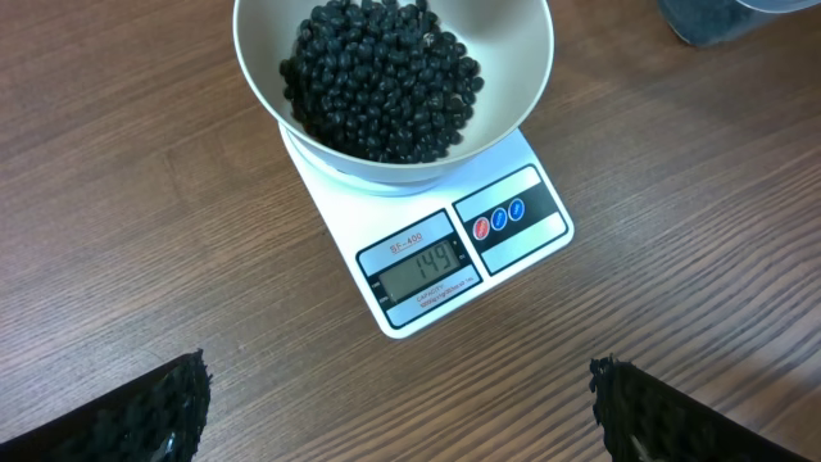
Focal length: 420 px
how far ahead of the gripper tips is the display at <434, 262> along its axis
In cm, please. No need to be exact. Approx. 17 centimeters.
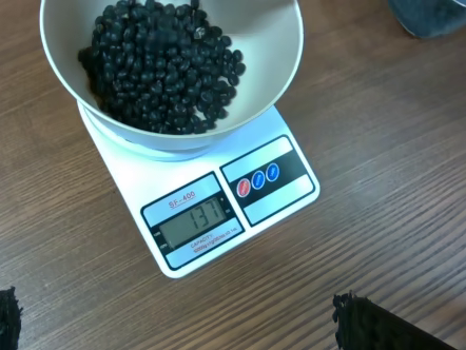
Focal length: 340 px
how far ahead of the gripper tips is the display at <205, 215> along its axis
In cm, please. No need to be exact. Approx. 17 centimeters.
